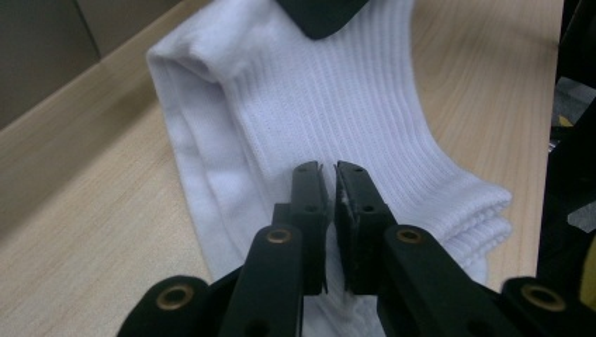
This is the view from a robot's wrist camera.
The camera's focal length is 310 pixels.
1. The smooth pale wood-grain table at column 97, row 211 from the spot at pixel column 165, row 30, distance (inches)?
roughly 3.7 in
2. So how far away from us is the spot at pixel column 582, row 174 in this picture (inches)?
roughly 11.7 in
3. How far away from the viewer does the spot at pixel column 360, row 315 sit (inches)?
roughly 3.5 in
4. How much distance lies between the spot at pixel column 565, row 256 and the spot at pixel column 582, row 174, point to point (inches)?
roughly 6.7 in
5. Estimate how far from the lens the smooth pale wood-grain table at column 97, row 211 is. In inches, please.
roughly 4.1 in
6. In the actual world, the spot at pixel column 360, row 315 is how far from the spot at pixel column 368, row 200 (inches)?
roughly 1.5 in
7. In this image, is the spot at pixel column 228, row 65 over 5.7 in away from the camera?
no
